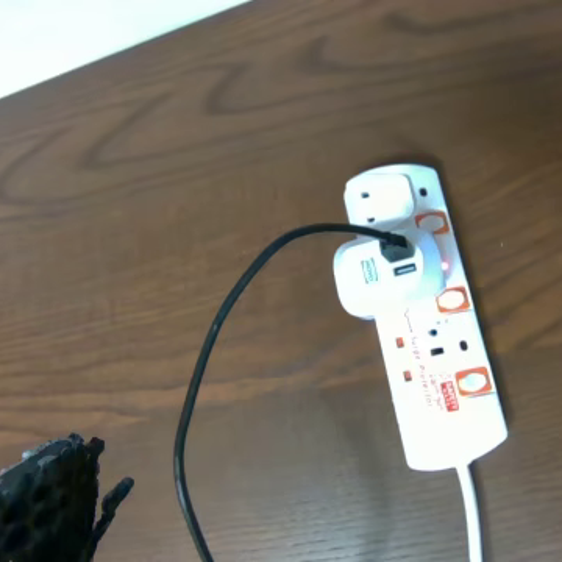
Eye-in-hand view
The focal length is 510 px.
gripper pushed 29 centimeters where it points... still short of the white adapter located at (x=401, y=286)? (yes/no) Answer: no
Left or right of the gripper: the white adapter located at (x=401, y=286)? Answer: right
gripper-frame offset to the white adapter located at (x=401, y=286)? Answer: 4.3 centimeters right / 6.3 centimeters down / 21.1 centimeters forward
